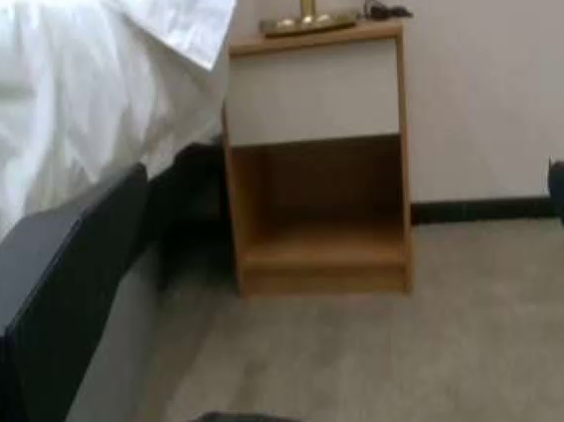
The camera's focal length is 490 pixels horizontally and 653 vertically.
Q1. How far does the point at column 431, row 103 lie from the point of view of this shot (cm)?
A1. The point at column 431, row 103 sits about 125.8 cm away.

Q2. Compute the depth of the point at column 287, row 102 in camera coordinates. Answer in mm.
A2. Maybe 997 mm.

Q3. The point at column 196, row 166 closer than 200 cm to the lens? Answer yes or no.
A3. yes

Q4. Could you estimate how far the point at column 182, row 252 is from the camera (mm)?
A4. It's roughly 1367 mm from the lens.

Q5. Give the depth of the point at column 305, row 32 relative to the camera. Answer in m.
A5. That's 0.993 m.

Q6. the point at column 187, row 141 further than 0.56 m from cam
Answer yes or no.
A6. yes

